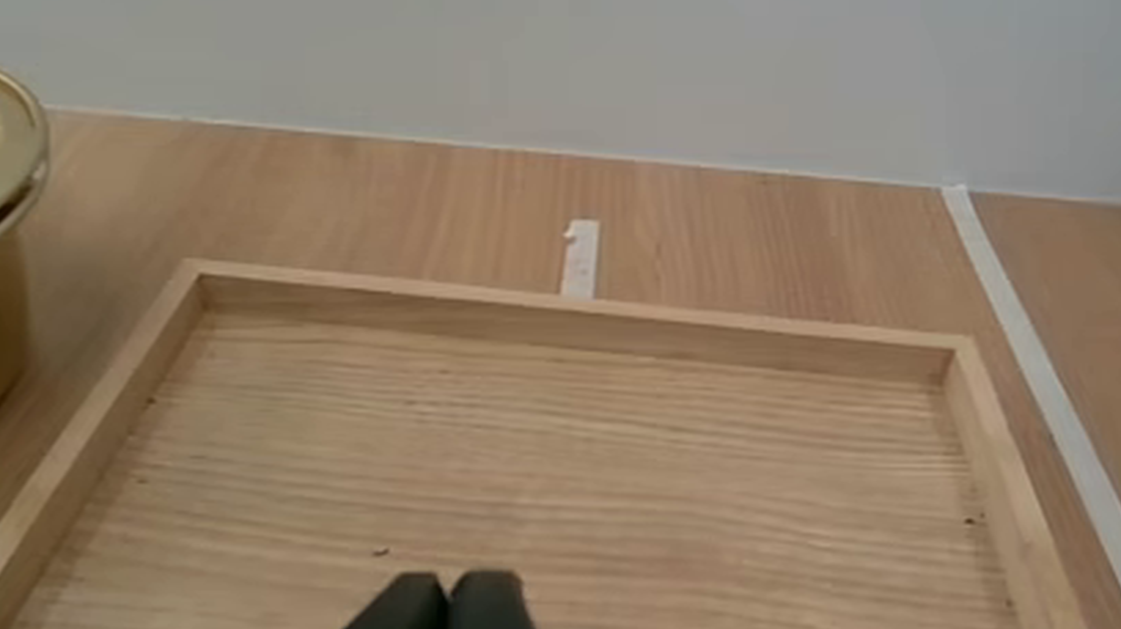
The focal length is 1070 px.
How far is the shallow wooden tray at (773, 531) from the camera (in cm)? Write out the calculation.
True size ~ 26.2 cm
Opposite edges: (20, 491), (1073, 598)
Apparent size = sqrt((1073 - 20)**2 + (598 - 491)**2) = 1058 px
Depth = focal length * true size / apparent size = 1070 * 26.2 / 1058 = 26.5 cm
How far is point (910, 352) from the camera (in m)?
0.345
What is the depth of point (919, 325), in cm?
39.5
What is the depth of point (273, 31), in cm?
46.4
